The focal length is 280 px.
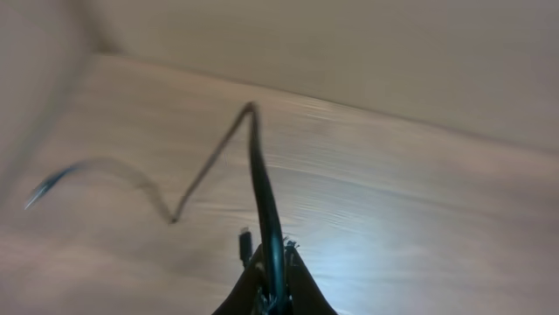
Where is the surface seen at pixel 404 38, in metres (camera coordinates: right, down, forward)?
(0.189, -0.181, 0.429)

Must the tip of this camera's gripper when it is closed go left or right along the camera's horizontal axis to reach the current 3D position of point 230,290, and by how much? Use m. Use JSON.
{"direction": "left", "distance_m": 0.076}

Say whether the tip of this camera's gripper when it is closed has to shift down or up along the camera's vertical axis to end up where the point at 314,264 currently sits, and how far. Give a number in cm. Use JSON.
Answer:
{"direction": "down", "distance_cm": 13.8}

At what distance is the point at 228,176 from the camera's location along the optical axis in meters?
0.507

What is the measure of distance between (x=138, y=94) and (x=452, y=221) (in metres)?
0.641

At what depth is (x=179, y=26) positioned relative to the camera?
1.632 feet

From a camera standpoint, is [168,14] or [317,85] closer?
[168,14]

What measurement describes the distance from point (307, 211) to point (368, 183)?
128 mm

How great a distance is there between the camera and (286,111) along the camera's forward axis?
0.573 metres

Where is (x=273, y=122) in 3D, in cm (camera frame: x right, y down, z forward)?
(-1.4, -6.9, 56.0)

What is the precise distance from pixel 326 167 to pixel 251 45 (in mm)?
257

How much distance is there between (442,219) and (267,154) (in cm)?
33.6

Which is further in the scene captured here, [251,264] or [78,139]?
[78,139]

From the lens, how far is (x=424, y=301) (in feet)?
1.464

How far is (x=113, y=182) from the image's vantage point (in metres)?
0.486

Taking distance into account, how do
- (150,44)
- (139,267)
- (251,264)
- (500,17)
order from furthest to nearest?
(150,44) → (139,267) → (500,17) → (251,264)

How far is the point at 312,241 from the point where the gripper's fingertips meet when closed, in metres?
0.394

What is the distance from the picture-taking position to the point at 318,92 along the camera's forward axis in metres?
0.574

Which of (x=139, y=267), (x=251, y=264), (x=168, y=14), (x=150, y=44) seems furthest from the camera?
(x=150, y=44)

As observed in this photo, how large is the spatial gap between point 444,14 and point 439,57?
0.076 meters

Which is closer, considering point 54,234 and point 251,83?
point 54,234

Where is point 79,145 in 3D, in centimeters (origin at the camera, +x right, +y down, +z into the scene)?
(-36.4, -2.2, 50.9)

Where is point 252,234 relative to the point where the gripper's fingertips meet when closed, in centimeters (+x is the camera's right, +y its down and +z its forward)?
(-4.5, 9.2, 37.3)

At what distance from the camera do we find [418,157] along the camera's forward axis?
0.553 m

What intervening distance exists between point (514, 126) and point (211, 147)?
58.5 centimetres

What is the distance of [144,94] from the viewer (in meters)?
0.565

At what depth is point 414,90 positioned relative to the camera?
0.518 metres
